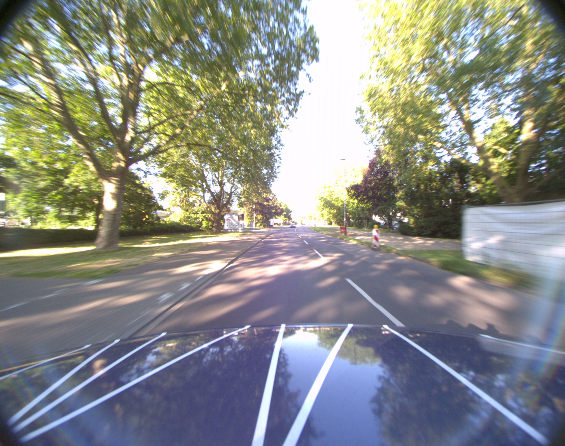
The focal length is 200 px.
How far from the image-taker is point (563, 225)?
13.7ft

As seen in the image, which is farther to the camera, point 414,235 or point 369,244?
point 414,235

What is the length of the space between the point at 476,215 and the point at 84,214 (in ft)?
79.8

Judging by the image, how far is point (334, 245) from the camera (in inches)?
476

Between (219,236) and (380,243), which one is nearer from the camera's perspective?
(380,243)

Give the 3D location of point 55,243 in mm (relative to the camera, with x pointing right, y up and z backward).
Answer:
(-15686, -1248, -13645)

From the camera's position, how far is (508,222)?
5248mm

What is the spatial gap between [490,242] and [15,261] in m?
17.6

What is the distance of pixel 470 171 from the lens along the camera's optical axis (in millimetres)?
19645

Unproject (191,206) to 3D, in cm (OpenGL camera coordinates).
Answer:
(-1689, 348, -3635)

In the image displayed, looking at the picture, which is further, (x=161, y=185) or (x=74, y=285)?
(x=161, y=185)

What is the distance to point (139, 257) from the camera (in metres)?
8.86

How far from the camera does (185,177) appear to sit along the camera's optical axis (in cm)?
2184

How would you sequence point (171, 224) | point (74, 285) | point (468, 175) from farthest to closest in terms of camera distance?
1. point (171, 224)
2. point (468, 175)
3. point (74, 285)

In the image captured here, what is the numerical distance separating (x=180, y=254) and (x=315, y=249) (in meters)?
6.95

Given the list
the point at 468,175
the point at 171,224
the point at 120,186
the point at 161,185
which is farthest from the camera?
the point at 161,185

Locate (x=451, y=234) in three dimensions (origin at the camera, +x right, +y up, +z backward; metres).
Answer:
(15.37, -0.82, -18.16)

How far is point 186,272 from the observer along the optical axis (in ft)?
22.1

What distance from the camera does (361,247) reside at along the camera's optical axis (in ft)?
37.2

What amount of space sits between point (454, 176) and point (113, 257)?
28570 millimetres

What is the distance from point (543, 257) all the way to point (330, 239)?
38.5ft

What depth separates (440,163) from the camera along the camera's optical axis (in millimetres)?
22322

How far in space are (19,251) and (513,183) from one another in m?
33.1
